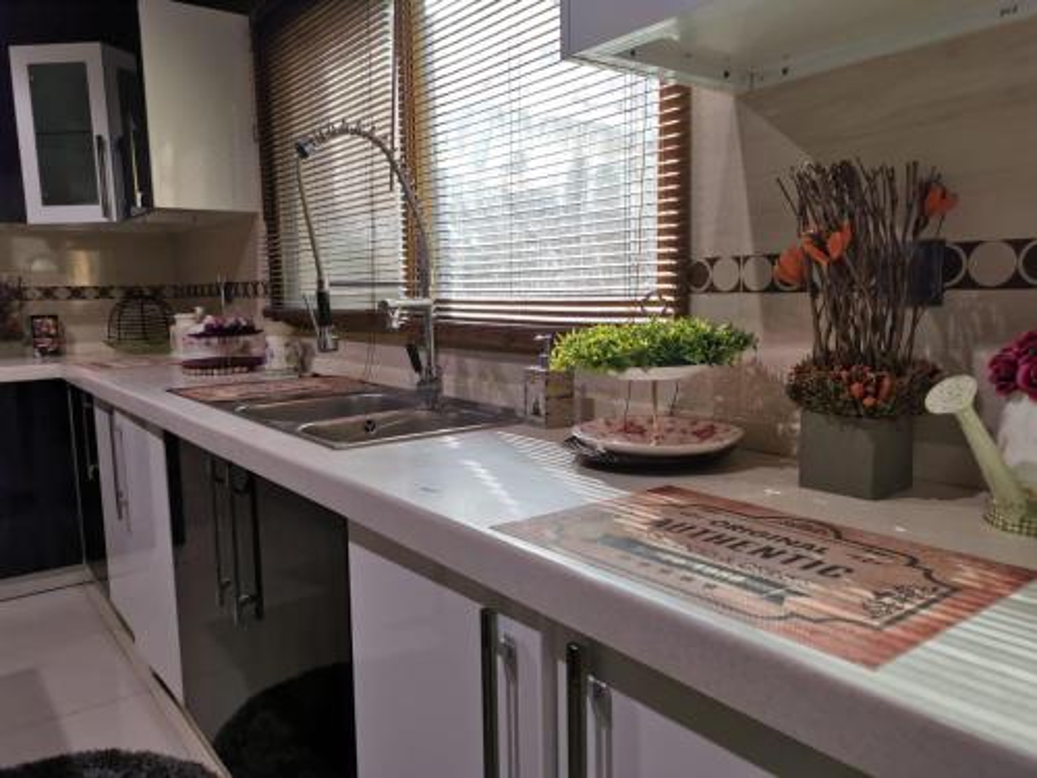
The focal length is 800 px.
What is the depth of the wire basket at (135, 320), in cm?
369.3
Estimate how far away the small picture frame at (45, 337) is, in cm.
328.3
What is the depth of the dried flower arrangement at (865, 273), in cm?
97.7
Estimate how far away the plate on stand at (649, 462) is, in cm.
112.9
